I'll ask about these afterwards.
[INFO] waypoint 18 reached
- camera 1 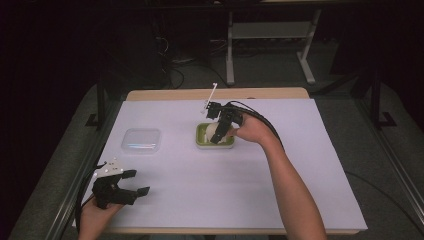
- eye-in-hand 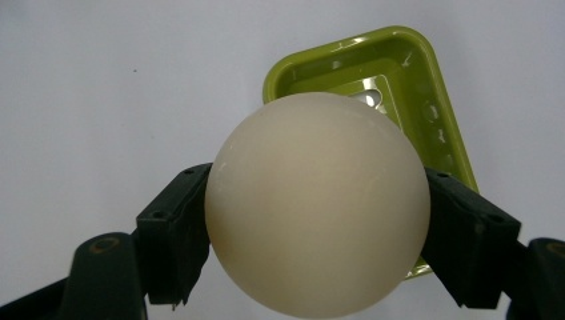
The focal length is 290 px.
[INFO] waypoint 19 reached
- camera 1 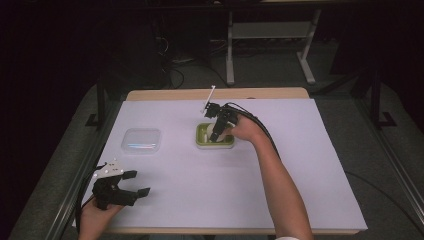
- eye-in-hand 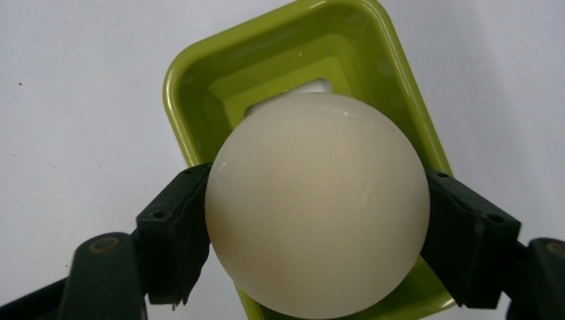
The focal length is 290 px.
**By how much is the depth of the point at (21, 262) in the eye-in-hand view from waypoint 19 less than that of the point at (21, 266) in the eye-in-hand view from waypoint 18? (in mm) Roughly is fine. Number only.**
37

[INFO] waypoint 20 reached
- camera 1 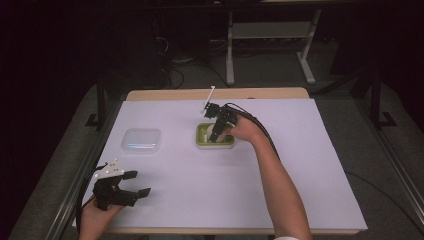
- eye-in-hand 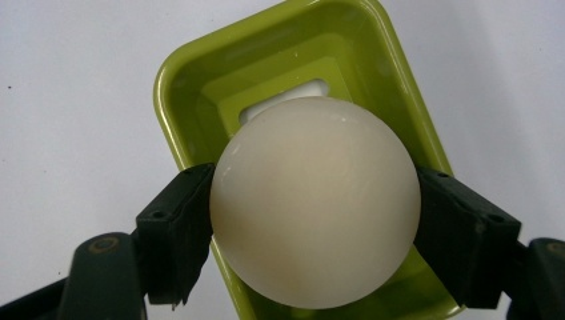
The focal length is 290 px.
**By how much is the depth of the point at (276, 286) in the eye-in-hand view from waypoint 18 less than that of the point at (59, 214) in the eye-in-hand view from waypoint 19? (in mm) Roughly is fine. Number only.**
71

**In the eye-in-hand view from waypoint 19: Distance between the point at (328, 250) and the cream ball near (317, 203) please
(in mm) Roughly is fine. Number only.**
13

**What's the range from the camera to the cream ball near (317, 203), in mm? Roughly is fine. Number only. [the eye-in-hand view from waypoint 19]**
74

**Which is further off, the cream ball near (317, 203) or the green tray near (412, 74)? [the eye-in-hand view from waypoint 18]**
green tray

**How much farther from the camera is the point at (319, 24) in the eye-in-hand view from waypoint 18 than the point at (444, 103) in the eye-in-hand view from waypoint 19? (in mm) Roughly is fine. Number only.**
47

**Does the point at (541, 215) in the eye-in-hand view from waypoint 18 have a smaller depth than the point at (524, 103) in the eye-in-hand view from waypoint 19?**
Nope.

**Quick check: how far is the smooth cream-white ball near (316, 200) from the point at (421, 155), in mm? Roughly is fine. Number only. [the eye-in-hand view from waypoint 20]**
54

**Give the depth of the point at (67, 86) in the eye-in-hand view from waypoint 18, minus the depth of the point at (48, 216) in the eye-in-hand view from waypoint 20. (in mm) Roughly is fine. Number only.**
45

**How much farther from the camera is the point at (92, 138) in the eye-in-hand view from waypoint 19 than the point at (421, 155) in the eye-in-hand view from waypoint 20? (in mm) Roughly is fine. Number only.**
40

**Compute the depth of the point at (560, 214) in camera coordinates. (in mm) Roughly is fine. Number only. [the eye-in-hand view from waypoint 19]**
139

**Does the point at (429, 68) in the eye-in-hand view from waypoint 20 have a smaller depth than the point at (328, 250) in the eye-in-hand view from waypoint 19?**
Nope.

